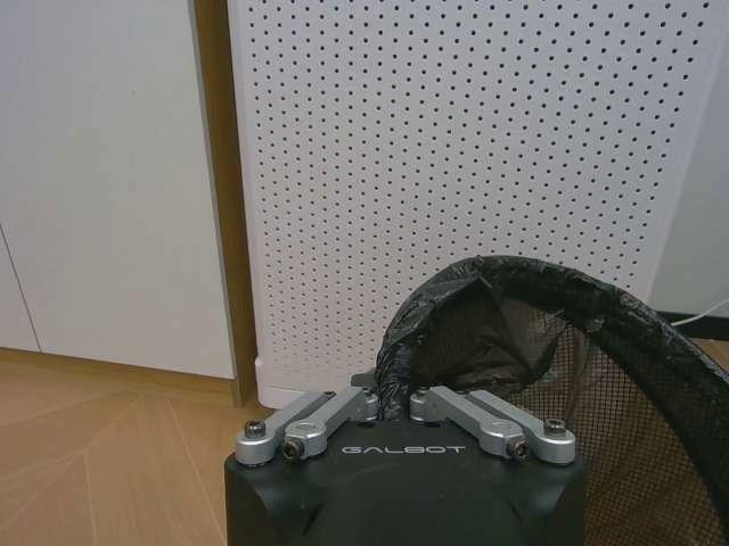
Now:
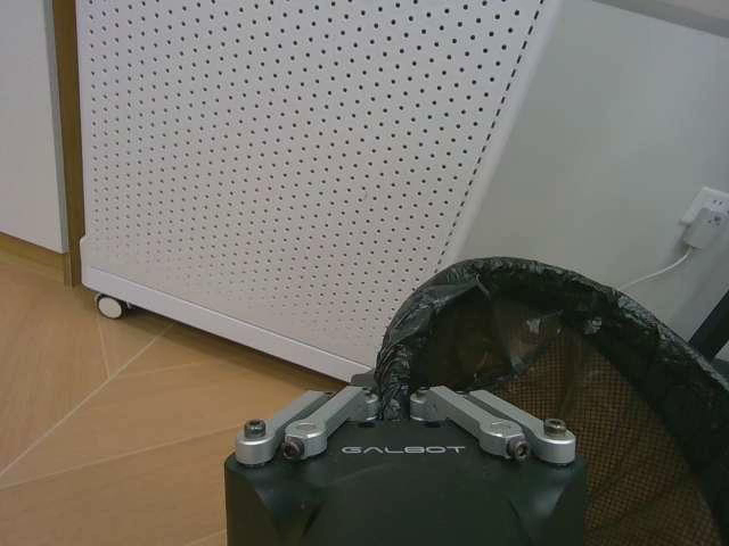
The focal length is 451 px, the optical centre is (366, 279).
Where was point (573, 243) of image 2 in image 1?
[697, 246]
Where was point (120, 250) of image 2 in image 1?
[296, 367]
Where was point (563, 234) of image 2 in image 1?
[683, 240]
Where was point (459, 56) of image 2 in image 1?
[634, 110]
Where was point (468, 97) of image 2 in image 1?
[646, 145]
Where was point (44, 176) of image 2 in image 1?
[210, 313]
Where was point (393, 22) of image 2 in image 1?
[559, 96]
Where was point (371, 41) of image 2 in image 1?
[539, 118]
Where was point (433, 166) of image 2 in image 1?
[619, 218]
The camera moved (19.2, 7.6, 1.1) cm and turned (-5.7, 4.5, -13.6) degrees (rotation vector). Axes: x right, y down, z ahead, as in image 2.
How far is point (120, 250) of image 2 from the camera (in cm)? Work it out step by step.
Same point in image 1: (296, 367)
Lens distortion: small
Corrected for the turn = (296, 367) rotated by (5.7, -4.5, 13.6) degrees = (247, 300)
Disparity in x = 247 - 120 = 127 px
Pixels from centre = 247 - 366 = -119 px
Depth = (focal length * move right - pixels from centre * move ahead) / disparity = (451 * 19.2 - (-119) * 1.1) / 127 = (8659.2 - (-130.9)) / 127 = 8790.1 / 127 = 69.2 cm
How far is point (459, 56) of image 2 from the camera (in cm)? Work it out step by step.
Same point in image 1: (634, 110)
Lens distortion: small
Corrected for the turn = (634, 110) rotated by (5.7, -4.5, 13.6) degrees = (633, 131)
Disparity in x = 633 - 459 = 174 px
Pixels from centre = 633 - 366 = 267 px
Depth = (focal length * move right - pixels from centre * move ahead) / disparity = (451 * 19.2 - 267 * 1.1) / 174 = (8659.2 - 293.7) / 174 = 8365.5 / 174 = 48.1 cm
